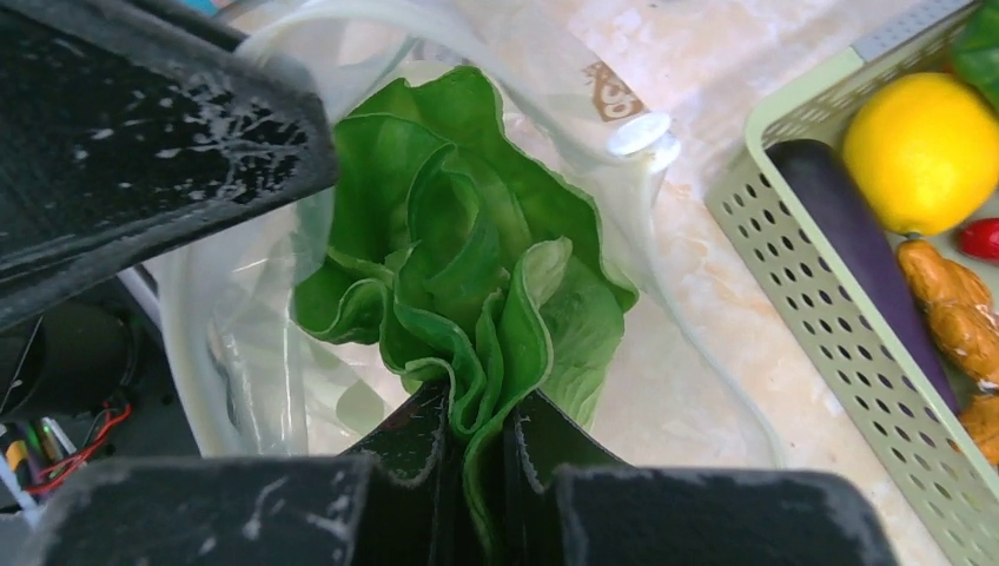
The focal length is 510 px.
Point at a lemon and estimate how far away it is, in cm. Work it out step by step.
Location: (920, 146)
Edges: (887, 85), (967, 216)
Size in pixels = √((967 - 887)² + (216 - 85)²) = 153 px
True size ≈ 7.4 cm
Depth = focal length · true size / size in pixels = 510 · 7.4 / 153 = 24.7 cm
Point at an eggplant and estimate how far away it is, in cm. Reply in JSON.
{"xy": [809, 164], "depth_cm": 24.9}
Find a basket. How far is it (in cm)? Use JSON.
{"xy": [945, 476], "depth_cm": 22.2}
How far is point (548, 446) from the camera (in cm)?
7.8
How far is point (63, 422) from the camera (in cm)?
28.6
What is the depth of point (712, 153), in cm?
30.0
